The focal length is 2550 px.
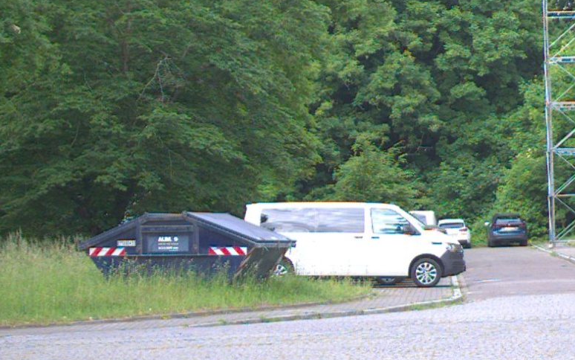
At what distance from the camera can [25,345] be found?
3355cm

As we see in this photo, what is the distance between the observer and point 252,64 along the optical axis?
73.2 metres

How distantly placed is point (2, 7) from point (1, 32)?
1.88ft

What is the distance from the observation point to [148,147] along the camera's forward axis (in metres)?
74.0

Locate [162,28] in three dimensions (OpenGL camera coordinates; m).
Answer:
(-3.89, 4.66, -79.57)

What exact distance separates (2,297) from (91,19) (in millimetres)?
31558

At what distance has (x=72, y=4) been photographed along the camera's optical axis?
72.8 metres

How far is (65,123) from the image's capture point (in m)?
73.3

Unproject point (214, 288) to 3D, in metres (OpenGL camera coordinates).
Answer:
(-1.25, -1.85, -43.85)

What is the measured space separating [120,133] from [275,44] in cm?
520

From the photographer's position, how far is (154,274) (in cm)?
4531

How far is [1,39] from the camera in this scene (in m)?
60.0

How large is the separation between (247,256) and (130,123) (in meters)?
28.4

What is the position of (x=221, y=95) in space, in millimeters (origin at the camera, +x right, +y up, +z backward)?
(-2050, 2609, -80021)

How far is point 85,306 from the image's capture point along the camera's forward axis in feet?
138

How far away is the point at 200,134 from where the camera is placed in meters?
73.3
